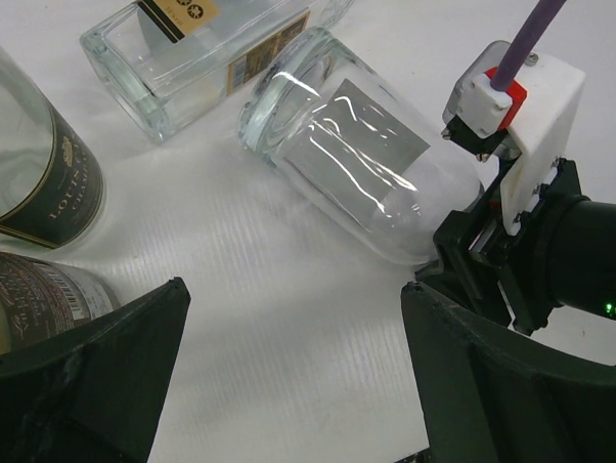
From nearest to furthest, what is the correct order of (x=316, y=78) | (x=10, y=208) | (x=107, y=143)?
(x=10, y=208) → (x=316, y=78) → (x=107, y=143)

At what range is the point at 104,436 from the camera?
90 millimetres

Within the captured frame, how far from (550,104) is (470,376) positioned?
0.439 ft

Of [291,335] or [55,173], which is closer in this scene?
[55,173]

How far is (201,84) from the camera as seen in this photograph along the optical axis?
0.260 metres

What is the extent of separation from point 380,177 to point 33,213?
193 millimetres

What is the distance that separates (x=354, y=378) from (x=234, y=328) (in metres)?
0.097

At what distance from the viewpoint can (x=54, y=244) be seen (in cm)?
23.2

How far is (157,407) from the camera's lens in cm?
12.0

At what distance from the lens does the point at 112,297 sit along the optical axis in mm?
248

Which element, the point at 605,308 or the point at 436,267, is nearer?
the point at 605,308

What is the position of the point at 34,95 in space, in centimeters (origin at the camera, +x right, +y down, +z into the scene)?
(-11.2, -5.5, 16.4)

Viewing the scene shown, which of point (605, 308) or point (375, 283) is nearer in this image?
point (605, 308)

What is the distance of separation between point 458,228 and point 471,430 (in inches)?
5.18

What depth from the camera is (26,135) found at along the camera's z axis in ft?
0.518

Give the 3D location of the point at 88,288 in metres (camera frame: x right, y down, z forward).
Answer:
(-0.114, 0.030, 0.207)

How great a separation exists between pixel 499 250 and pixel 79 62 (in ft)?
1.002

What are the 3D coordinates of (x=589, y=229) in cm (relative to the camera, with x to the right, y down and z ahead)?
(13.5, -0.1, 18.8)

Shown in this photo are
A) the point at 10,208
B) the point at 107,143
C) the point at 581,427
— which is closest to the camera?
the point at 581,427

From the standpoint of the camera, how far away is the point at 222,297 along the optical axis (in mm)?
286

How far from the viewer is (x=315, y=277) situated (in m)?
0.304

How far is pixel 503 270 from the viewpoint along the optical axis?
20.3 centimetres

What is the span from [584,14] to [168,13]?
0.421m
